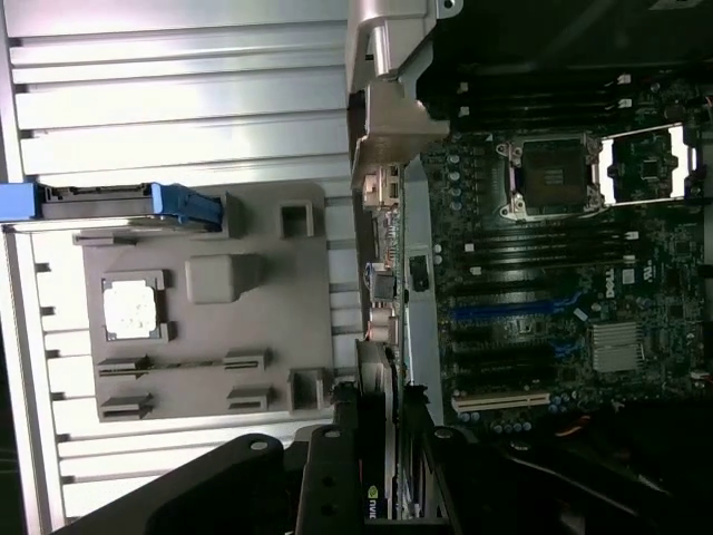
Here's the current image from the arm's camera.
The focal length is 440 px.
The distance from the camera to the spot at pixel (273, 163) is 40 cm.
As for the spot at pixel (267, 103) and the spot at pixel (527, 19), the farther away is the spot at pixel (267, 103).
From the viewpoint of this photo, the spot at pixel (82, 266) is 39 cm away.
From the viewpoint of this photo, the spot at pixel (206, 87) is 39 cm away.
The spot at pixel (337, 247) lies at roughly 40 cm from the camera.
Going straight from the spot at pixel (82, 266) to the spot at pixel (527, 19) covers 41 cm.
In this image, the depth of the spot at pixel (518, 341) is roughly 40 cm.
